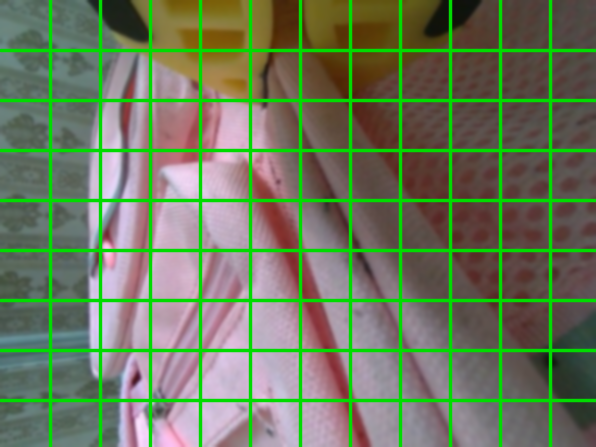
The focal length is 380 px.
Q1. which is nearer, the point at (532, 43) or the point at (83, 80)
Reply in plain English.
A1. The point at (532, 43) and the point at (83, 80) differ in depth, and the closer of them is the point at (532, 43).

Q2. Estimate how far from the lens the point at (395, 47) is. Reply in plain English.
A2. In this image, the depth of the point at (395, 47) is roughly 6.7 centimetres.

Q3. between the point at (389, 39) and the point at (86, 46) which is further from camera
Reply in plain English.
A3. Of the point at (389, 39) and the point at (86, 46), the more distant from the viewpoint is the point at (86, 46).

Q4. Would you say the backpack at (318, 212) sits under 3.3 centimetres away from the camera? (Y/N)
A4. N

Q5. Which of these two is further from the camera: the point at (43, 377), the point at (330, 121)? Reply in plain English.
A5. Checking the point at (43, 377) against the point at (330, 121), the farther from the camera turns out to be the point at (43, 377).

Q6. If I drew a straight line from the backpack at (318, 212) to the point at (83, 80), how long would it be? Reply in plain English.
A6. The point at (83, 80) lies at a distance from the backpack at (318, 212) of about 76.7 centimetres.

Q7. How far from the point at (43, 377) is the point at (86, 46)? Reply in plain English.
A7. From the point at (86, 46) to the point at (43, 377) it is 58.9 centimetres.

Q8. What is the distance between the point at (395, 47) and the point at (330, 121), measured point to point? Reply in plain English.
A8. The vector from the point at (395, 47) to the point at (330, 121) has a length of 1.7 centimetres.

